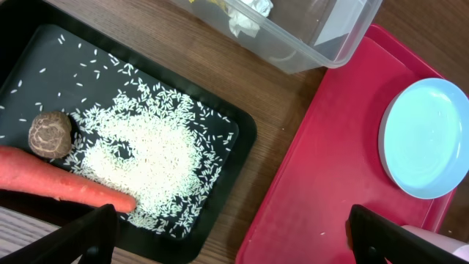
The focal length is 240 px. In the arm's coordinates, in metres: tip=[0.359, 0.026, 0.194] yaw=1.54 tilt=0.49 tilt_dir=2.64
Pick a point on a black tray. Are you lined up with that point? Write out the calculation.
Black tray: pixel (25, 14)
Where the gripper would land: (194, 156)
Error right in the image: about -0.168 m
Error up in the image: about 0.145 m
Image right, in the arm's axes = (cos(yaw), sin(yaw)) = (cos(1.54), sin(1.54)) = (0.031, 1.000)
Image up, in the arm's axes = (-sin(yaw), cos(yaw)) = (-1.000, 0.031)
Move = error right * image right + error up * image up = -0.168 * (0.031, 1.000) + 0.145 * (-1.000, 0.031) = (-0.150, -0.164) m
Target = tip + move = (0.359, 0.026) + (-0.150, -0.164) = (0.209, -0.138) m
Length of the move = sqrt((-0.150)^2 + (-0.164)^2) = 0.222 m
Lined up (within 0.02 m)? 0.222 >= 0.02, so no
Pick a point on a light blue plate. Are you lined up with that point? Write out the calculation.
Light blue plate: pixel (423, 129)
Where the gripper would land: (194, 156)
Error right in the image: about 0.363 m
Error up in the image: about 0.038 m
Image right, in the arm's axes = (cos(yaw), sin(yaw)) = (cos(1.54), sin(1.54)) = (0.031, 1.000)
Image up, in the arm's axes = (-sin(yaw), cos(yaw)) = (-1.000, 0.031)
Move = error right * image right + error up * image up = 0.363 * (0.031, 1.000) + 0.038 * (-1.000, 0.031) = (-0.027, 0.364) m
Target = tip + move = (0.359, 0.026) + (-0.027, 0.364) = (0.332, 0.390) m
Length of the move = sqrt((-0.027)^2 + 0.364^2) = 0.365 m
Lined up (within 0.02 m)? 0.365 >= 0.02, so no
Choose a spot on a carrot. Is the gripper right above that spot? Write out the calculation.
Carrot: pixel (30, 176)
Where the gripper would land: (194, 156)
Error right in the image: about -0.158 m
Error up in the image: about -0.013 m
Image right, in the arm's axes = (cos(yaw), sin(yaw)) = (cos(1.54), sin(1.54)) = (0.031, 1.000)
Image up, in the arm's axes = (-sin(yaw), cos(yaw)) = (-1.000, 0.031)
Move = error right * image right + error up * image up = -0.158 * (0.031, 1.000) + (-0.013) * (-1.000, 0.031) = (0.008, -0.158) m
Target = tip + move = (0.359, 0.026) + (0.008, -0.158) = (0.367, -0.132) m
Length of the move = sqrt(0.008^2 + (-0.158)^2) = 0.158 m
Lined up (within 0.02 m)? 0.158 >= 0.02, so no
